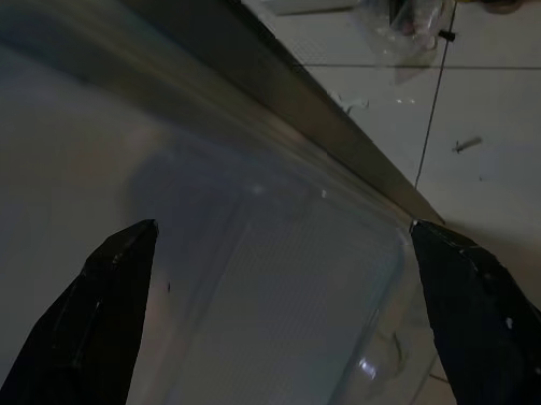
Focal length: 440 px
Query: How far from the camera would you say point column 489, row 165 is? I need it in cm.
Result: 79.2 cm.
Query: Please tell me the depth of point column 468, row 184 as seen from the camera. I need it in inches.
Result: 31.5 in.
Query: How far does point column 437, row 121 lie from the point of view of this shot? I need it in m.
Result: 0.844 m.
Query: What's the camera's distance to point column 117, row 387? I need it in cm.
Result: 8.1 cm.
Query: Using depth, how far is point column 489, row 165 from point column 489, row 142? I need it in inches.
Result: 1.8 in.
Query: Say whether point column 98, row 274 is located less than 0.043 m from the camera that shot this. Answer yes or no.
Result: No.
